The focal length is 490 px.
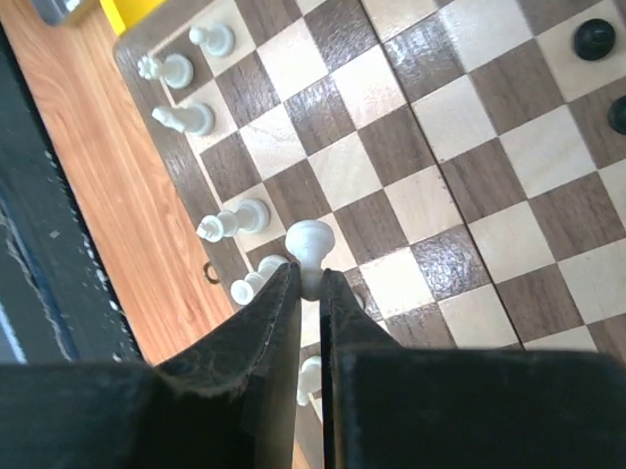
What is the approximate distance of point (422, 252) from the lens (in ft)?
0.768

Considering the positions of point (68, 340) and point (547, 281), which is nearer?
point (547, 281)

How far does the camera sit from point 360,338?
0.089 metres

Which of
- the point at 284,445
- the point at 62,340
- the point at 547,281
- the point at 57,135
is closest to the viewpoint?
the point at 284,445

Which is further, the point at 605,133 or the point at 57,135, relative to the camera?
the point at 57,135

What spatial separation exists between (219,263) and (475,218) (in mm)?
147

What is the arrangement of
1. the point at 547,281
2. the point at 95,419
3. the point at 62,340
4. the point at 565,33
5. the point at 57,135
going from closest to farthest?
1. the point at 95,419
2. the point at 565,33
3. the point at 547,281
4. the point at 57,135
5. the point at 62,340

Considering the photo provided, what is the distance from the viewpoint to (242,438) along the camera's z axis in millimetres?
55

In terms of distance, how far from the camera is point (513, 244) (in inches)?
8.50

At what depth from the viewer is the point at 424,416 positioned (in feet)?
0.103

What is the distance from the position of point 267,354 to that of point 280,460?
17 mm

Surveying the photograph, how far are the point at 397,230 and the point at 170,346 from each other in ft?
0.651

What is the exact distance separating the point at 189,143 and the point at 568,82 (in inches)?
7.62

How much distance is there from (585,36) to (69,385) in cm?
21.0

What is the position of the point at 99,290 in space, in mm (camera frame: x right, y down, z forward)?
(-158, 41, 367)

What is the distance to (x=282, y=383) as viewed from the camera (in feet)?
0.234

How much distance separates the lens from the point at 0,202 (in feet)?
1.268

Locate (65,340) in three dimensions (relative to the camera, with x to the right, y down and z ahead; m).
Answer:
(-0.194, 0.083, 0.390)

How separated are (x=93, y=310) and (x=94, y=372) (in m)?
0.375

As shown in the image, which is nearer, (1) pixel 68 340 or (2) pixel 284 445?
(2) pixel 284 445

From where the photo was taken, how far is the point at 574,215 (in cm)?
20.3

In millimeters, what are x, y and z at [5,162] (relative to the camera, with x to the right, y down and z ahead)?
(-235, -55, 376)

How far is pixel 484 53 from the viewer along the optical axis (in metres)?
0.203
